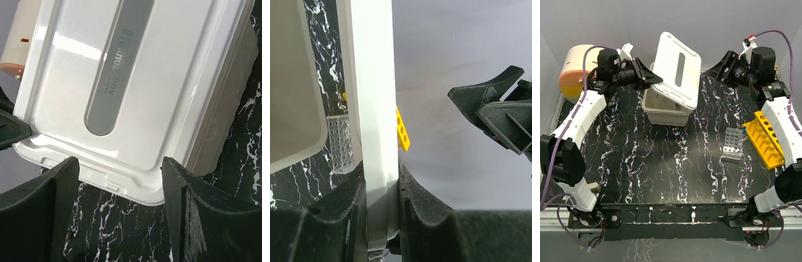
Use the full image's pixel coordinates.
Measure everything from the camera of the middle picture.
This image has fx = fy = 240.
Question: What depth does the camera see the point at (422,105) at?
Answer: 31.0 inches

Question: Which of these is closer to the viewer: the point at (522,95) or the point at (422,84)?
Answer: The point at (522,95)

Question: How far is it from the point at (451,69) over to the point at (422,105)?
Answer: 5.7 inches

Question: What depth does the camera see the point at (451,69) at?
Answer: 28.3 inches

Question: I'd like to know the distance between the point at (288,169) and the point at (422,84).
Answer: 19.2 inches

Question: When you look at this photo, can you tell me which of the two, the point at (517,182) or the point at (288,169), is positioned farther away from the camera that took it?
Answer: The point at (517,182)

Question: Can you tell how far the point at (417,202) is from the camera?
Answer: 3.1 inches

